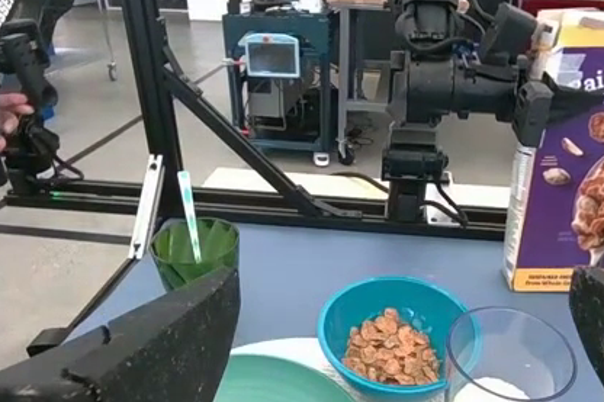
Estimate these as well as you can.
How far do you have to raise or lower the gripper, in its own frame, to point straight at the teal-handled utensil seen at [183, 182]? 9.4 centimetres down
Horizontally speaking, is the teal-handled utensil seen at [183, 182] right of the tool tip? no
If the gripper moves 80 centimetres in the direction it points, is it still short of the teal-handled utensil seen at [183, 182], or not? no
